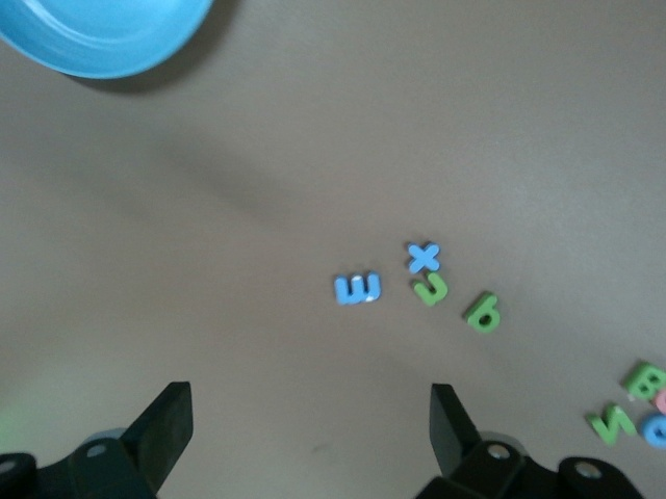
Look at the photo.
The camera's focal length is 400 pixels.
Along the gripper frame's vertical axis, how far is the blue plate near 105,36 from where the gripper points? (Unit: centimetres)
Move 21.1 centimetres up.

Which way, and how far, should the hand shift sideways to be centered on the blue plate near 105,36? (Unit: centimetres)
Just about 16.1 centimetres to the left.

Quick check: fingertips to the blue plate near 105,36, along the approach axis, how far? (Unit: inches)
5.9 inches in the pointing direction.

